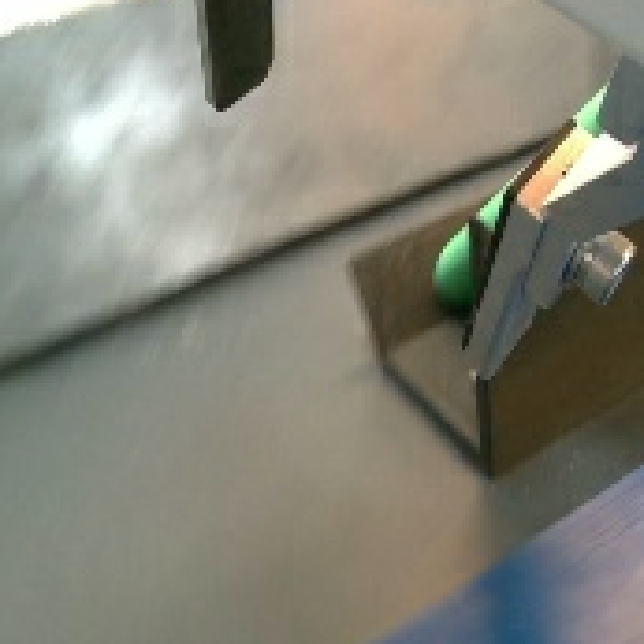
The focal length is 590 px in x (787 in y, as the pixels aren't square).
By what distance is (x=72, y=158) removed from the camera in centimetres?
39.6

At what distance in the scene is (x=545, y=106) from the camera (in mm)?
486

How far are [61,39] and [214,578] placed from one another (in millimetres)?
352

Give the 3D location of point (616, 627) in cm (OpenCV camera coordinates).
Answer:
(5.2, 4.1, 10.5)

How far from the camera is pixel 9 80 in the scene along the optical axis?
40.7 centimetres

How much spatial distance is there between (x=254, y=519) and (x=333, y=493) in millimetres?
31

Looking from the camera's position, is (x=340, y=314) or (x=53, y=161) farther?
(x=53, y=161)

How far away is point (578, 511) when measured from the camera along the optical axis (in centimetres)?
12.6

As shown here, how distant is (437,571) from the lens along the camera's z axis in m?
0.188

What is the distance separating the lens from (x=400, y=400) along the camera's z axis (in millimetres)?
260

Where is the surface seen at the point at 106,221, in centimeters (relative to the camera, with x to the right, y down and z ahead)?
(-14.4, -5.0, 38.6)

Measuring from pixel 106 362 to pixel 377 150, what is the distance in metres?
0.228

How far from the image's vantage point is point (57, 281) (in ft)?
1.208

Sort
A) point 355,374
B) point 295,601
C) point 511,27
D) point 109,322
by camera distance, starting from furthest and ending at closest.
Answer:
point 511,27
point 109,322
point 355,374
point 295,601

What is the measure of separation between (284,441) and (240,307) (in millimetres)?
125

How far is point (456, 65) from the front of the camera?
0.481 meters

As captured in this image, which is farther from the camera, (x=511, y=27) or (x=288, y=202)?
(x=511, y=27)

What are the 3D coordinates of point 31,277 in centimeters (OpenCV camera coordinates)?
(-18.4, -2.1, 36.6)

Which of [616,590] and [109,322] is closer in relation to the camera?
[616,590]

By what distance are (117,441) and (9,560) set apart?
6.2 centimetres

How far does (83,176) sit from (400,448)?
274mm

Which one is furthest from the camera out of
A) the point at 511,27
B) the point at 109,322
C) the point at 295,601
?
the point at 511,27

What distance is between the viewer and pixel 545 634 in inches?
4.18
